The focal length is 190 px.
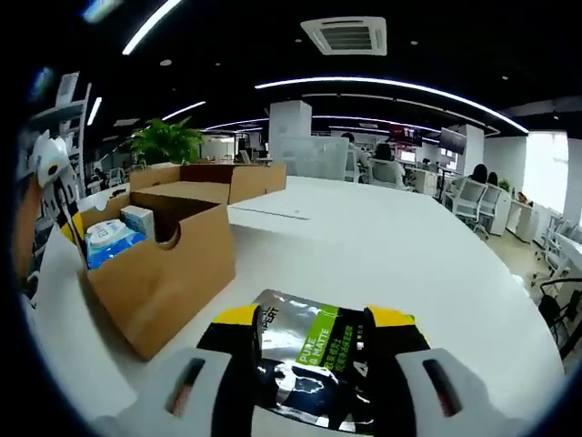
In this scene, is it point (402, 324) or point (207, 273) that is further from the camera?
point (207, 273)

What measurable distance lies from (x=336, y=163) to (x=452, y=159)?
2.97 m

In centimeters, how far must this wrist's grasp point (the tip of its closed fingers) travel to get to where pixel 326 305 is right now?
5.6

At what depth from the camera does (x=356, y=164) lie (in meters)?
2.44

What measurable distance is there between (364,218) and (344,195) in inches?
9.20

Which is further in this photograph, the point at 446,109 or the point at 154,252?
the point at 446,109

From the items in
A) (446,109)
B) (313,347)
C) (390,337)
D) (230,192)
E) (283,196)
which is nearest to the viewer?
(390,337)

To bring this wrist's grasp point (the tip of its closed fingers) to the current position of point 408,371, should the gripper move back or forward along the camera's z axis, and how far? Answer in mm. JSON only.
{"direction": "back", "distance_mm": 84}

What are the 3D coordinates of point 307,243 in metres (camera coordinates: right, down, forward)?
(0.002, 0.035, 0.310)

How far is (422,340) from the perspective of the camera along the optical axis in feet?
0.20

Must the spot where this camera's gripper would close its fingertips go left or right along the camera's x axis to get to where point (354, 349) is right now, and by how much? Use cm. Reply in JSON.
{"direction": "right", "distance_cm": 2.7}

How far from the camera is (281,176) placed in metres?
0.30

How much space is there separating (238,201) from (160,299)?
0.13 meters

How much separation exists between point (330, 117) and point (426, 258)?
562.9 cm

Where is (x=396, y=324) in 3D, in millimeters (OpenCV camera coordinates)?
(45, 51, 77)

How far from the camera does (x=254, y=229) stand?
0.35m

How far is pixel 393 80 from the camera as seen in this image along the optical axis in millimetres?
2700

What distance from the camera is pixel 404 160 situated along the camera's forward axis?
291.1 cm

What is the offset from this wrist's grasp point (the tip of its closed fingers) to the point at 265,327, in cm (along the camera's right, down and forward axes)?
(-4.7, 3.6, 1.9)

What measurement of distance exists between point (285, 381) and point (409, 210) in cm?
55.3

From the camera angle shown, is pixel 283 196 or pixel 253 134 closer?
pixel 283 196

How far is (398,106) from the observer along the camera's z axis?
4.35m

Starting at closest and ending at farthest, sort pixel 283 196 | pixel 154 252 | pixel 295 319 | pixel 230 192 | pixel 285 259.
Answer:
pixel 154 252 → pixel 295 319 → pixel 230 192 → pixel 285 259 → pixel 283 196

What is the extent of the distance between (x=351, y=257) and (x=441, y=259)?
0.16 m

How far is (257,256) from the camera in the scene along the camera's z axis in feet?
0.87

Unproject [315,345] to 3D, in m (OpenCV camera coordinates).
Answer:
(0.007, 0.099, 0.130)

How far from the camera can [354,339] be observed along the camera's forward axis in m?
0.14
